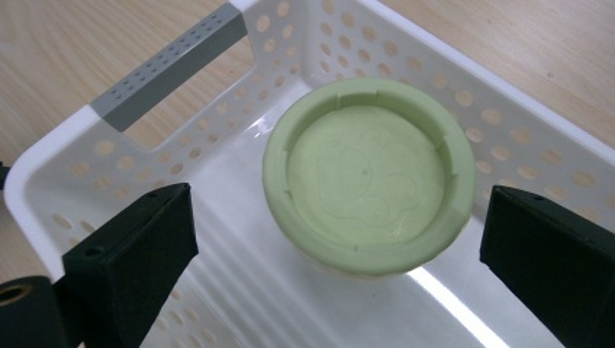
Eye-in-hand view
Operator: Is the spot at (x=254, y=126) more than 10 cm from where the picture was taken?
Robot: Yes
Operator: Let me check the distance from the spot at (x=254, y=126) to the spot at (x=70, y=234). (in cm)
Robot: 11.5 cm
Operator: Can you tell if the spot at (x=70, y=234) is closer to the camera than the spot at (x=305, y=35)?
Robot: Yes
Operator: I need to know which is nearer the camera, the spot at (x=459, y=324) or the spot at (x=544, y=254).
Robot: The spot at (x=544, y=254)
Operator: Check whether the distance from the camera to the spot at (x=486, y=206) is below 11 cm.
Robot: No
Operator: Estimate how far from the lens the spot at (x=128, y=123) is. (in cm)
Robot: 14.4 cm
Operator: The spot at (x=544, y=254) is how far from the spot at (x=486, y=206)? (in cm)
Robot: 11.4 cm
